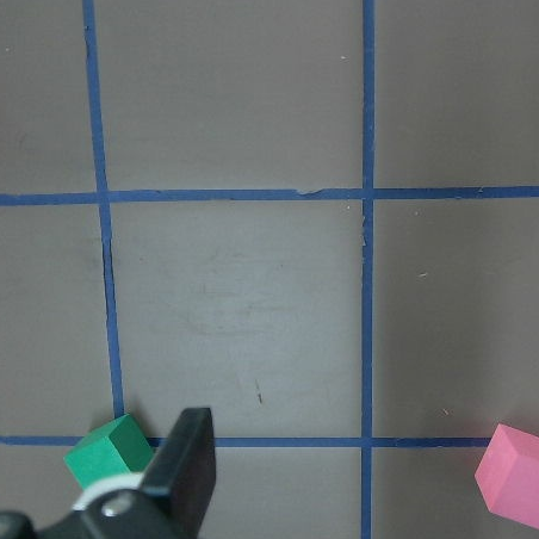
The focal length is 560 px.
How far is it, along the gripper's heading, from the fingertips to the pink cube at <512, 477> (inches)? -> 11.1 inches.
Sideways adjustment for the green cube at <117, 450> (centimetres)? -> Left 21.2 centimetres.
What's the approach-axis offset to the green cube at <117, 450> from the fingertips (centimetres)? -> 29.2 centimetres.
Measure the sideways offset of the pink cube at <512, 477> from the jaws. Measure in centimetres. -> Right 12.7 centimetres.
